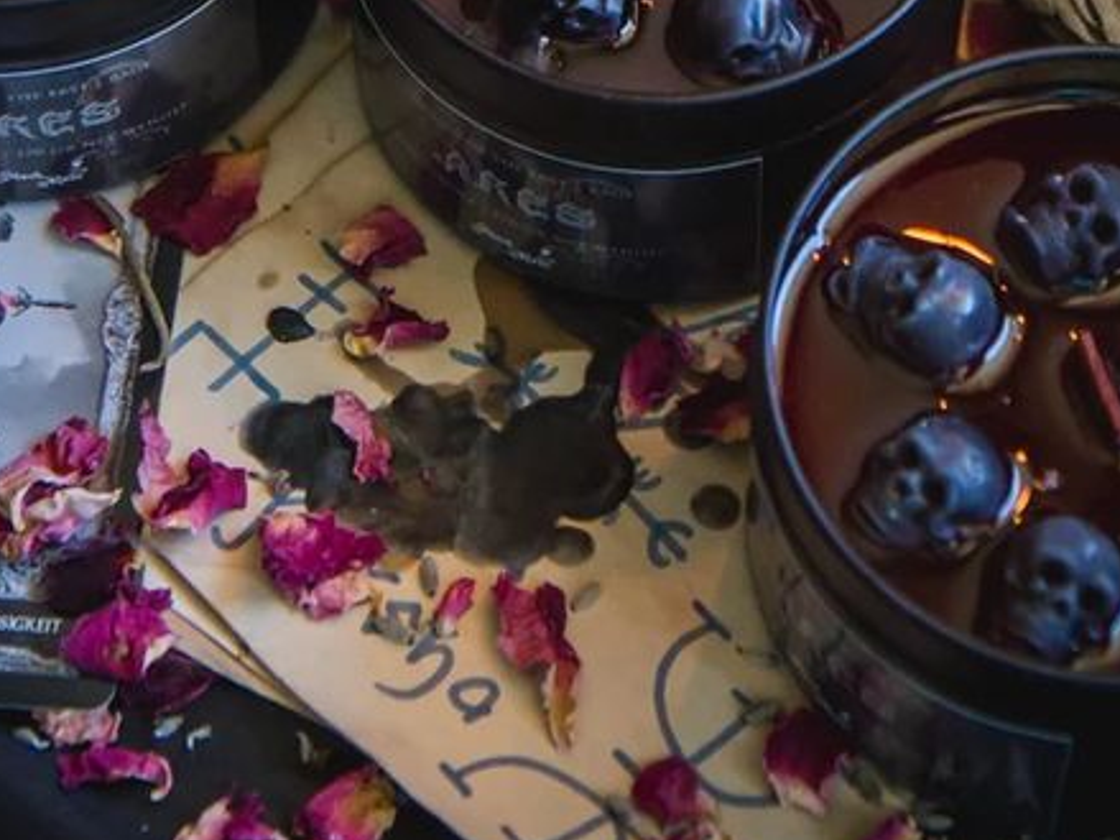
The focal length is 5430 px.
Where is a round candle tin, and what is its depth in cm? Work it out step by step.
Location: (1103, 440)
Edge pixels: (1095, 49), (1103, 831)
Size in the image = √((1103 − 1095)² + (831 − 49)²) = 782 px
Real size ≈ 9.3 cm
Depth = focal length × real size / size in the image = 5430 × 9.3 / 782 = 64.6 cm
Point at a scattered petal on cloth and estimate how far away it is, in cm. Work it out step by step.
Location: (539, 647)
Edge pixels: (506, 573), (572, 741)
Size in the image = √((572 − 506)² + (741 − 573)²) = 180 px
Real size ≈ 2.2 cm
Depth = focal length × real size / size in the image = 5430 × 2.2 / 180 = 66.4 cm
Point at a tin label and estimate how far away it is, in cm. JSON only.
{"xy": [29, 103], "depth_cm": 68.3}
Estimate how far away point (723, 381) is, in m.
0.69
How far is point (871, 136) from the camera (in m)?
0.66
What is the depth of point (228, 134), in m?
0.72
